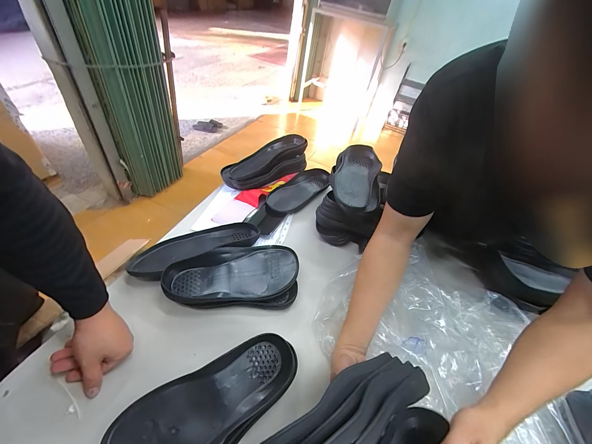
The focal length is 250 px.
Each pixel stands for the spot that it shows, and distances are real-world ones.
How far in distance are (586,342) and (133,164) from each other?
5.705 ft

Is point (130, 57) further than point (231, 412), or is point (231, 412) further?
point (130, 57)

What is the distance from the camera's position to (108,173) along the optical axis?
4.517 ft

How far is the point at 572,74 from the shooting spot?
0.28 meters

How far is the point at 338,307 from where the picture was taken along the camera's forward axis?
52.4 centimetres

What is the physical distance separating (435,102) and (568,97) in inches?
5.79

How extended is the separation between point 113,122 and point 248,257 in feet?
3.86

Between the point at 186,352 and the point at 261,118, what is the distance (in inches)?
84.97

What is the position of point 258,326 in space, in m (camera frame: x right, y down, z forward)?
(-0.072, 0.202, 0.492)

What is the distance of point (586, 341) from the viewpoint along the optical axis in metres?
0.36

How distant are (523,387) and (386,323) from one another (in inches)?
8.64

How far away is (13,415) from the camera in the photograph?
34.9 cm

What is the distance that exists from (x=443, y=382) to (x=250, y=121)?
2259mm

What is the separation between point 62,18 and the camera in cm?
90.3

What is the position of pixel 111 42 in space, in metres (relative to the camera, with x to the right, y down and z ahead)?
(-0.724, -0.702, 0.998)

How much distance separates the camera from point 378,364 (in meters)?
0.36

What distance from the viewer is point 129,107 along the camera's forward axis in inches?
47.84

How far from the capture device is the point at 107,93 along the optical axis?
111.8 centimetres

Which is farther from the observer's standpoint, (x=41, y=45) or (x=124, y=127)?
(x=124, y=127)

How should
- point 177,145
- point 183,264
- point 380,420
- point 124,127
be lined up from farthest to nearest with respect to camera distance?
point 177,145 > point 124,127 > point 183,264 > point 380,420

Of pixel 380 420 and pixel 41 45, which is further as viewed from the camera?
pixel 41 45

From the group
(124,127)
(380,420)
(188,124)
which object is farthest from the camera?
(188,124)

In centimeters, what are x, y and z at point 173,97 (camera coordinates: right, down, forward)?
(-67.3, -68.6, 139.9)
